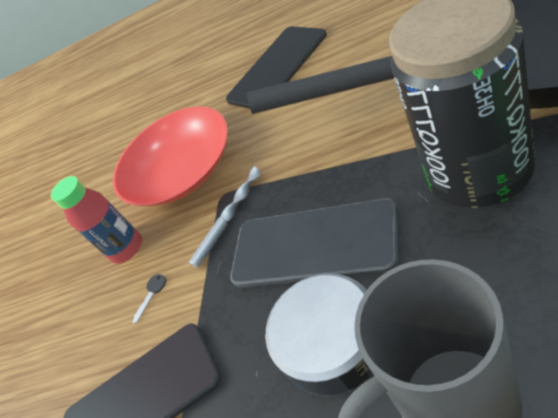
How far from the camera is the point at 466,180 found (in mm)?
414

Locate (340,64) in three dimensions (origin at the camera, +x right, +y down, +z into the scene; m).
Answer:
(0.071, -0.167, 0.633)

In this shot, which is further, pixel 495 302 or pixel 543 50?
pixel 543 50

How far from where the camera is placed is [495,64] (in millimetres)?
343

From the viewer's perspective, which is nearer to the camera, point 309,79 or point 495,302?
point 495,302

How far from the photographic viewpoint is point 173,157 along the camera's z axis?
2.114 feet

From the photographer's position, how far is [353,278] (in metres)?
0.447

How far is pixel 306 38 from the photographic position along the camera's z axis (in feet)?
2.228

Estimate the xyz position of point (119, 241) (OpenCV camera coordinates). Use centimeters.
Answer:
(-16.4, 3.3, 55.1)

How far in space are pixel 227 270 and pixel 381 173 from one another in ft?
0.548

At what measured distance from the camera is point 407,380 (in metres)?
0.370

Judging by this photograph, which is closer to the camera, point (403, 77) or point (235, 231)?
point (403, 77)

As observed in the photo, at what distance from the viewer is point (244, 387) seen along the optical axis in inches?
16.72

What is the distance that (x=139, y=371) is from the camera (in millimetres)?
463

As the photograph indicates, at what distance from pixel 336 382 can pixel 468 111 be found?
20.1 centimetres

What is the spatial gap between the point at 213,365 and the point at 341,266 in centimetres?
13.1

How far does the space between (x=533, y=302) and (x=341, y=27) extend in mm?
426
